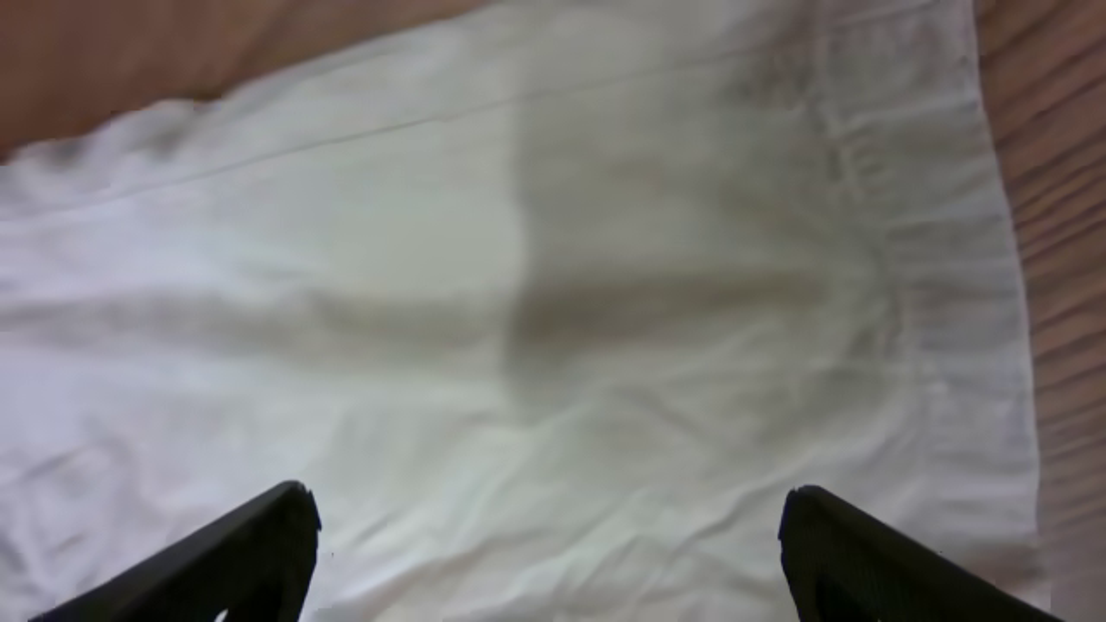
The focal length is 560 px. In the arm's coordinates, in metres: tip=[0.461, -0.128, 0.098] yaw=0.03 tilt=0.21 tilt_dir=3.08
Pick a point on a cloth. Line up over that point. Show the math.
Cloth: pixel (555, 279)
Spot straight below the gripper: (613, 297)
Gap right in the image ~ -0.020 m
Gap up in the image ~ 0.005 m
Image right, in the arm's axes = (cos(yaw), sin(yaw)) = (cos(0.03), sin(0.03)) = (1.000, 0.030)
Image up, in the arm's axes = (-sin(yaw), cos(yaw)) = (-0.030, 1.000)
Move = gap right * image right + gap up * image up = -0.020 * (1.000, 0.030) + 0.005 * (-0.030, 1.000) = (-0.020, 0.004) m
Target = tip + move = (0.461, -0.128) + (-0.020, 0.004) = (0.441, -0.124) m
Distance to move = sqrt((-0.020)**2 + 0.004**2) = 0.02040 m
Lined up to begin with (within 0.02 m)? 0.02040 >= 0.02, so no
